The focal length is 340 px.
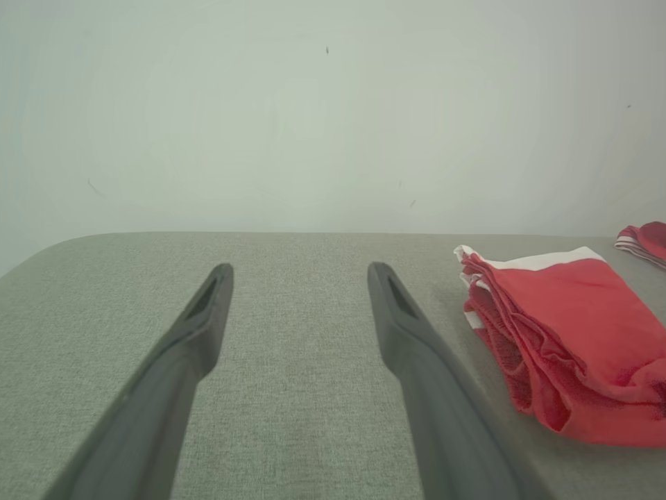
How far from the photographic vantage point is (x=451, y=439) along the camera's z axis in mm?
64

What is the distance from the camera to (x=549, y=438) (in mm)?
226

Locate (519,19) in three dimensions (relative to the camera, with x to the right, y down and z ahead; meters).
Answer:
(0.294, -0.364, 0.541)

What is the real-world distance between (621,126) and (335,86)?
0.545 metres

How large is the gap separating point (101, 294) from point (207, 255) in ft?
0.380

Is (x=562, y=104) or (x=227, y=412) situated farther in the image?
(x=562, y=104)

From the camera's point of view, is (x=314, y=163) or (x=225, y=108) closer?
(x=225, y=108)

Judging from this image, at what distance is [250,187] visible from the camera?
23.00 inches

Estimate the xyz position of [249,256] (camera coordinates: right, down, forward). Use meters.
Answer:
(-0.097, 0.008, 0.385)

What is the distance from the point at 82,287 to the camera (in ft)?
1.041

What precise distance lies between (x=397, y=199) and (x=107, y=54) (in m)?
0.531

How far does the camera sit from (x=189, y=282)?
329 mm

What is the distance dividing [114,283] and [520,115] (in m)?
0.678

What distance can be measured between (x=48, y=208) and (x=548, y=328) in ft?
2.350

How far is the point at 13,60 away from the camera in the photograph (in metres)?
0.435

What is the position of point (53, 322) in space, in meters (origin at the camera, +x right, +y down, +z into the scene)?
(-0.245, 0.065, 0.270)

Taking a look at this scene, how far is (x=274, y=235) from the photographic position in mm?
451

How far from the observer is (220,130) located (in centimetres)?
53.4

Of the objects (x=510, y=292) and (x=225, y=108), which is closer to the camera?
(x=510, y=292)

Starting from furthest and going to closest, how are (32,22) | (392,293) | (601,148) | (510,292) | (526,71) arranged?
(601,148) → (526,71) → (32,22) → (510,292) → (392,293)

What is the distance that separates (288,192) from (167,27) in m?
0.312

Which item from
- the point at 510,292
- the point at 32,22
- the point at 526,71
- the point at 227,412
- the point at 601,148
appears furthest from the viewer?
the point at 601,148

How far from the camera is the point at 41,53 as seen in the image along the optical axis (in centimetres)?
43.9
